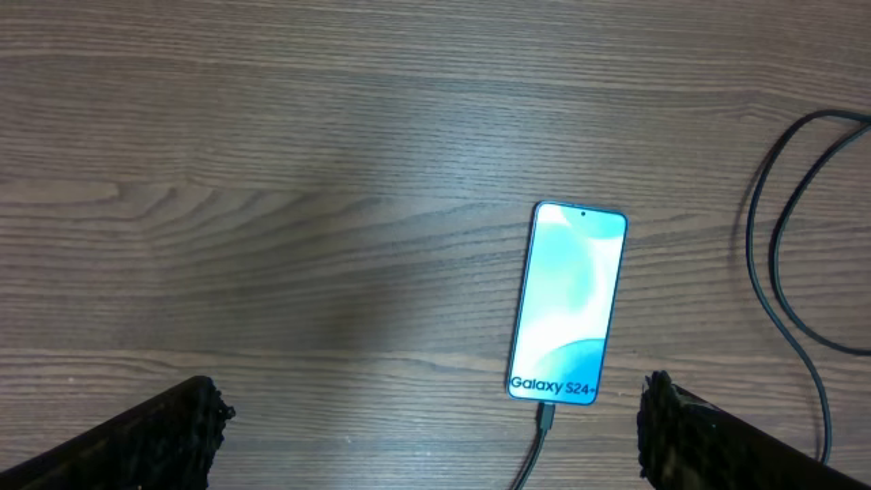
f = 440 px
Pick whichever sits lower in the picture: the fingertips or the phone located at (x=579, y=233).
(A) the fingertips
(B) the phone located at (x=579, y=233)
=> (A)
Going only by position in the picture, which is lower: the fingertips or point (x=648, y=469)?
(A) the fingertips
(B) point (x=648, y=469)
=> (B)
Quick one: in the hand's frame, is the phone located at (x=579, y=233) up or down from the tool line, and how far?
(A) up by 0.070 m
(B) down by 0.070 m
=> (B)
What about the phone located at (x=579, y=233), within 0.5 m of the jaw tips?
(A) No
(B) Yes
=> (B)
